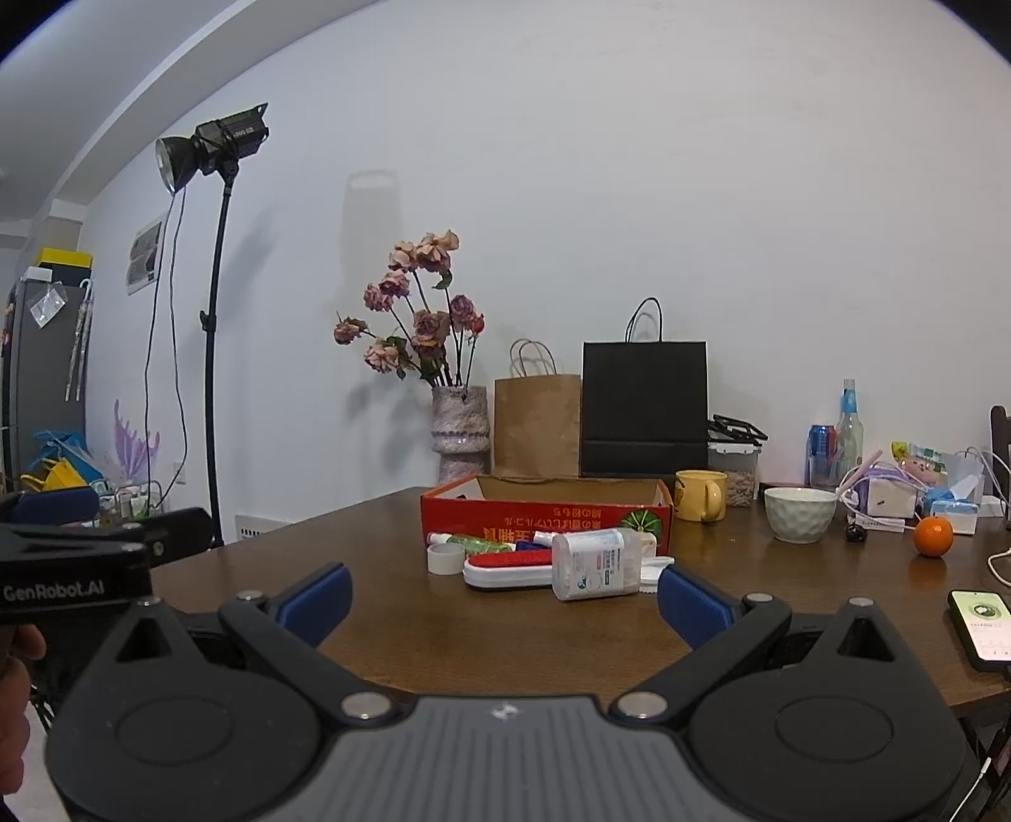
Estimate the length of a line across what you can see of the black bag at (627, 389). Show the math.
Actual size: about 25.2 cm
Edges: (582, 389), (707, 391)
Apparent size = sqrt((707 - 582)^2 + (391 - 389)^2) = 125 px
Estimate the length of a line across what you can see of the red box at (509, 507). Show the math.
Actual size: about 32.8 cm
Edges: (421, 503), (671, 517)
Apparent size = sqrt((671 - 421)^2 + (517 - 503)^2) = 250 px
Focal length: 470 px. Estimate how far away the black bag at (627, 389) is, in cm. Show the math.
Distance = focal length * actual size / apparent size = 470 * 25.2 / 125 = 94.8 cm
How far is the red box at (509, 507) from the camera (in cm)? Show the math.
Distance = focal length * actual size / apparent size = 470 * 32.8 / 250 = 61.7 cm
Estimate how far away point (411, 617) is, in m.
0.41
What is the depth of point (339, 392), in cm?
126.2
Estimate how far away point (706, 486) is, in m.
0.73
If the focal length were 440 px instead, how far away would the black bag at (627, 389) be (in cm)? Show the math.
Distance = focal length * actual size / apparent size = 440 * 25.2 / 125 = 88.7 cm
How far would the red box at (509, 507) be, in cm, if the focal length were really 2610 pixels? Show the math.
Distance = focal length * actual size / apparent size = 2610 * 32.8 / 250 = 342.4 cm
